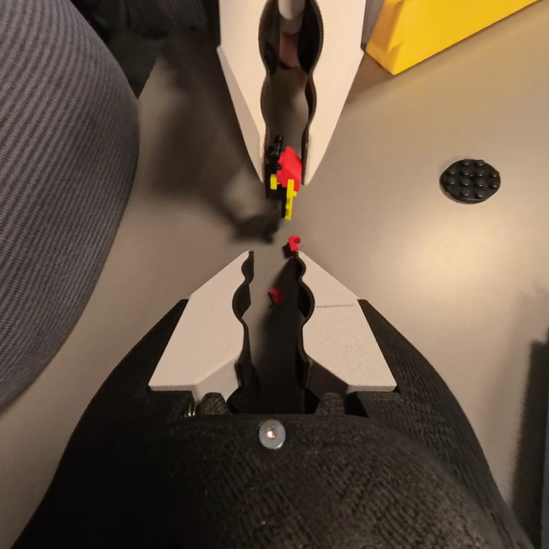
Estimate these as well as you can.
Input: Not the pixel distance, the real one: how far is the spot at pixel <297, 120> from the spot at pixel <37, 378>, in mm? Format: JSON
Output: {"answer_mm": 273}
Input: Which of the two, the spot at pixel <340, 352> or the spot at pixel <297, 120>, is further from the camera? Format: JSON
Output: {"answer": "spot at pixel <297, 120>"}
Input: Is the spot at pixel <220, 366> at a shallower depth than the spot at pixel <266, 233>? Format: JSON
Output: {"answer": true}
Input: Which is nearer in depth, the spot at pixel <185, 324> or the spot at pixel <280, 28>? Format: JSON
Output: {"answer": "spot at pixel <185, 324>"}
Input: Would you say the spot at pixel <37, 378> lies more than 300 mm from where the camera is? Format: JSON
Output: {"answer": false}
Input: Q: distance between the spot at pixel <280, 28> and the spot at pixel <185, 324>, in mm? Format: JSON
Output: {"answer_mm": 182}
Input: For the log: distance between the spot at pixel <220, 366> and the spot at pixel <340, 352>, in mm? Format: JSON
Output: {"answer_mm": 37}
